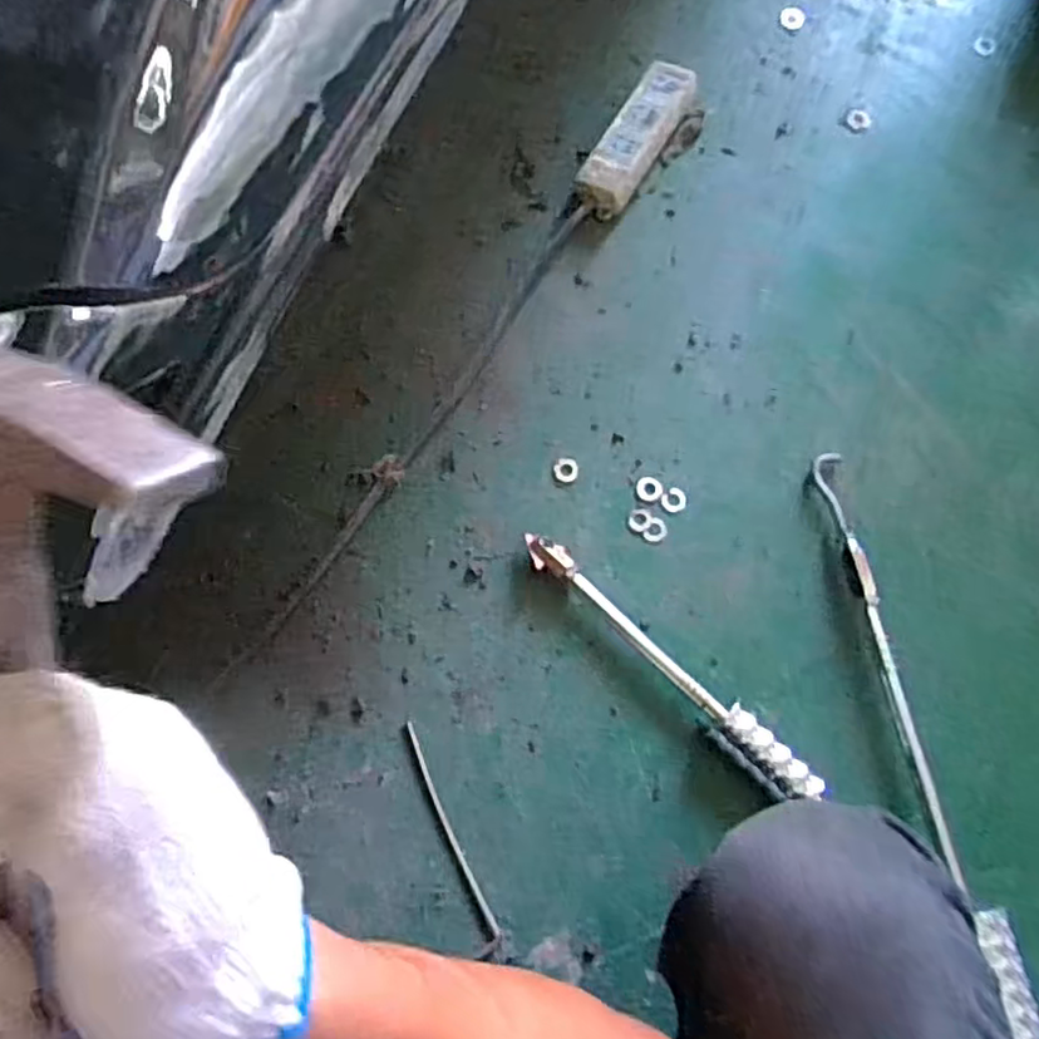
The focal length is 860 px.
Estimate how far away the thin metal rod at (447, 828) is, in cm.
74.4
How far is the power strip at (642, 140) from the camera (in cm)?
90.8
